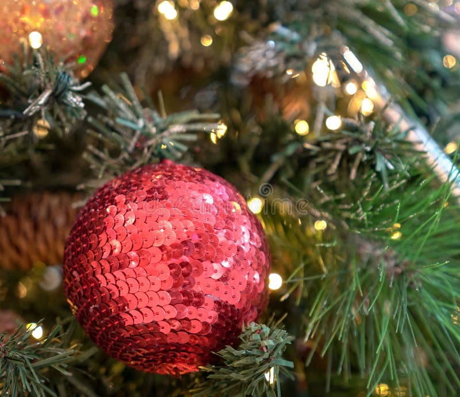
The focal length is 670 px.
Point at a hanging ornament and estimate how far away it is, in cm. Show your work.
Pixel: (167, 267)
Edges: (130, 365), (203, 170)
Apparent size = √((203 - 130)² + (365 - 170)²) = 208 px
True size ≈ 9.3 cm
Distance from the camera = focal length · true size / apparent size = 670 · 9.3 / 208 = 30.0 cm
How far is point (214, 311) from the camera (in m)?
0.294
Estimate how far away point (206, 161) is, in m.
0.407
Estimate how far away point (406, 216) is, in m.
0.331
